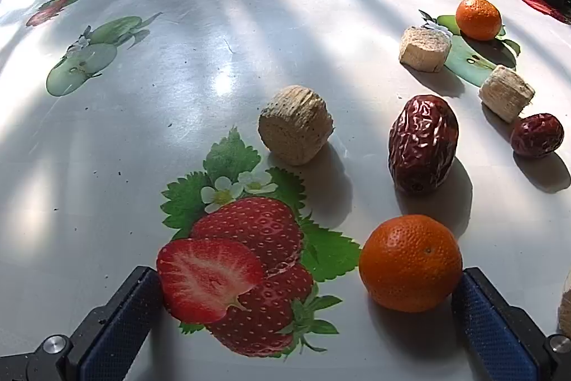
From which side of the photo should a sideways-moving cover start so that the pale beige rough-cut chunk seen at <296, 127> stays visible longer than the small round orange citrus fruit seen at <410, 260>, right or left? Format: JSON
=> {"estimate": "right"}
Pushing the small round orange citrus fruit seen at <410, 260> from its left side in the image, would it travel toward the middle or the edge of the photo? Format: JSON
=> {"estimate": "the edge"}
